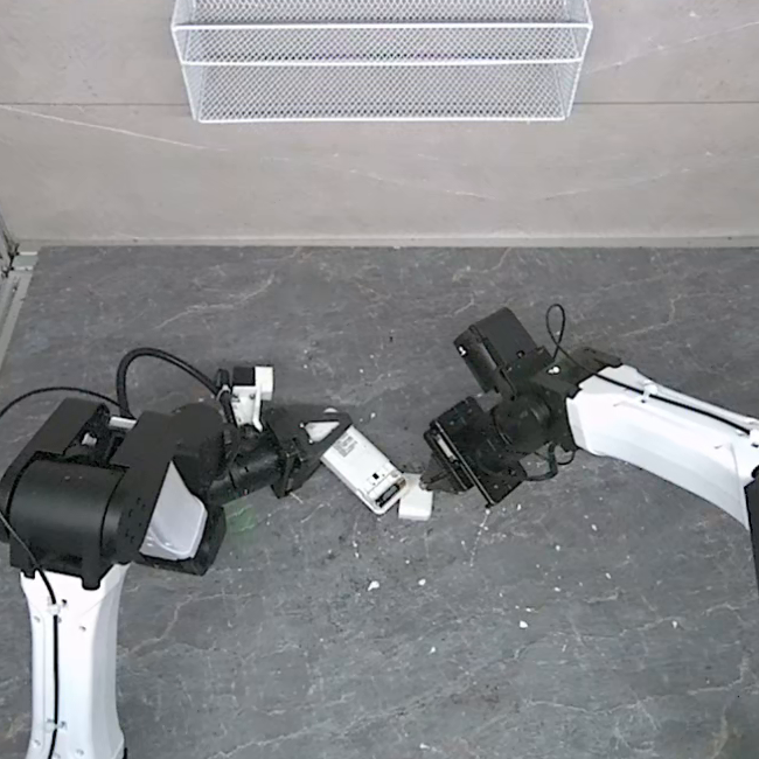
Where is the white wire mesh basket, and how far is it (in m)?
(241, 57), 0.955 m
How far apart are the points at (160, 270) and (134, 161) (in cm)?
15.4
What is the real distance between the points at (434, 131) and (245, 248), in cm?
32.1
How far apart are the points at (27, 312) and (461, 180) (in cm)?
62.2
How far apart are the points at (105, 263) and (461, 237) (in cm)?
51.8
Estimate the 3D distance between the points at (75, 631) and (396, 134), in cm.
73.7
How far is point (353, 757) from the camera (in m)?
0.81
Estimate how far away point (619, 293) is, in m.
1.18
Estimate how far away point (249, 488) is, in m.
0.90
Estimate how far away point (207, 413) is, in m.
0.85
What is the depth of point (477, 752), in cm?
80.7
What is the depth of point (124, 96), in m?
1.07
